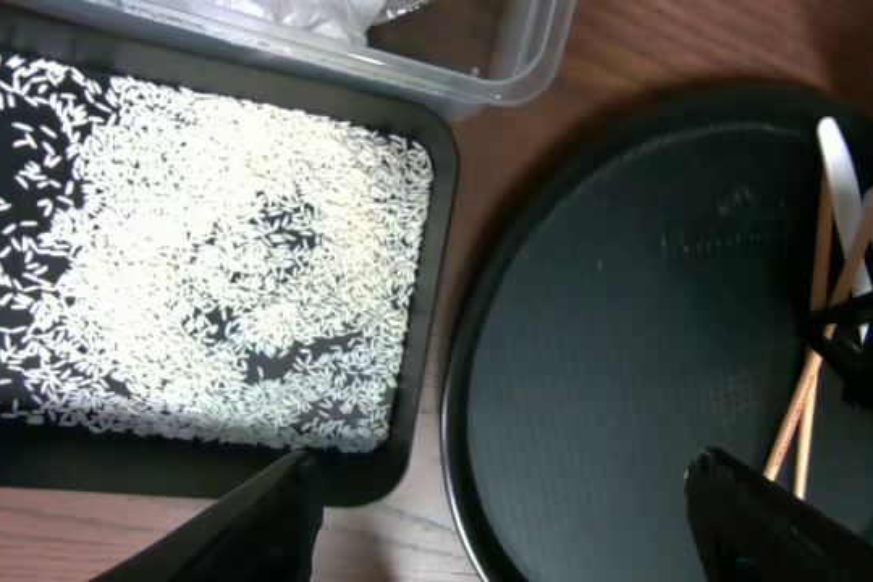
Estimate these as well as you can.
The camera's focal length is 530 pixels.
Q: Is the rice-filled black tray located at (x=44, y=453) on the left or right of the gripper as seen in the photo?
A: left
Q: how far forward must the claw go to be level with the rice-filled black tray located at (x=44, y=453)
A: 11 centimeters
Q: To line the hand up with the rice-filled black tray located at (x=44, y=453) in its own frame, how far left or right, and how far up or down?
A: 21 centimeters to the left; 10 centimeters down
